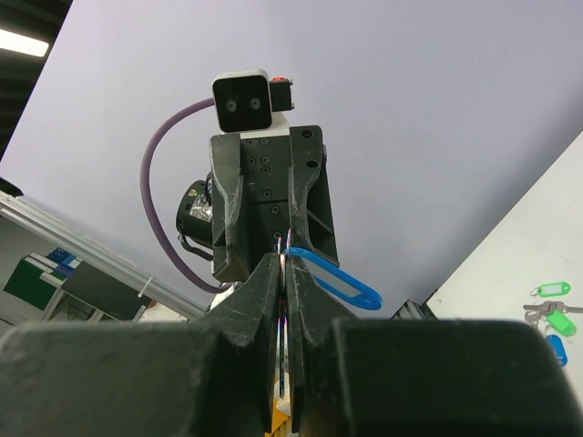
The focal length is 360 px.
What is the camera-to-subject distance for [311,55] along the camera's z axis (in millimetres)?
673

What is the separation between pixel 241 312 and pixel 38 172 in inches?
32.87

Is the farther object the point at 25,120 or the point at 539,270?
the point at 25,120

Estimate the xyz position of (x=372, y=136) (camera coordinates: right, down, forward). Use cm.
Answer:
(16.7, -16.5, 72.6)

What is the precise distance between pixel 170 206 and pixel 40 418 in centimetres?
76.7

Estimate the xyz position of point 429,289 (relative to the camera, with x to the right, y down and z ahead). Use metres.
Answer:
(0.332, 0.171, 0.849)

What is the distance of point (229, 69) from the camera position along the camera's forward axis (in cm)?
67.7

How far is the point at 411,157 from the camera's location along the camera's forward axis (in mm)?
743

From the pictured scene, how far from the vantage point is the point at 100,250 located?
2.554 ft

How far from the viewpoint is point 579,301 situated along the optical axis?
516 millimetres

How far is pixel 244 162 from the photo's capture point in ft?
0.828

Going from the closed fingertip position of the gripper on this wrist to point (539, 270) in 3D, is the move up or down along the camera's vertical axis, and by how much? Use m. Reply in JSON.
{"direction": "down", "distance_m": 0.072}

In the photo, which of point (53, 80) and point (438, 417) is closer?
point (438, 417)

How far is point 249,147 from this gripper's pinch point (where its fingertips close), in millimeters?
130

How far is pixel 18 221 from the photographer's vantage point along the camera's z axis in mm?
742

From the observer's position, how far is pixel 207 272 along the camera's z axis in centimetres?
80.7

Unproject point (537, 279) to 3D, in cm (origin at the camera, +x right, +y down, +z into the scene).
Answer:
(41.6, 10.5, 59.4)

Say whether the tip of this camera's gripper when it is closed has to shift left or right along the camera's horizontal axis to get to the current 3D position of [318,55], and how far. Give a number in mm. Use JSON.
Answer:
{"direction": "right", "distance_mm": 57}

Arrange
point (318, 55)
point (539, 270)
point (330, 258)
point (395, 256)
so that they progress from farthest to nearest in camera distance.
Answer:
point (395, 256) → point (318, 55) → point (539, 270) → point (330, 258)

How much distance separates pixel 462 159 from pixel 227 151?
652 mm

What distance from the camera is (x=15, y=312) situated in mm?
2667

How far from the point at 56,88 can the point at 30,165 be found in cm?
17.1

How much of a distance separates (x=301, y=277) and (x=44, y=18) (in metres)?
3.498

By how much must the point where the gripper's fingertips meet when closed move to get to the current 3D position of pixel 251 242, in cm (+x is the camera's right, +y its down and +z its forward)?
(-2.2, -0.2, 8.5)

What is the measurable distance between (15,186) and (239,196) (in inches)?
30.39

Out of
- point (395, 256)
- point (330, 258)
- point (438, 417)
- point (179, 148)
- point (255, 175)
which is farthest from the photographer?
point (395, 256)
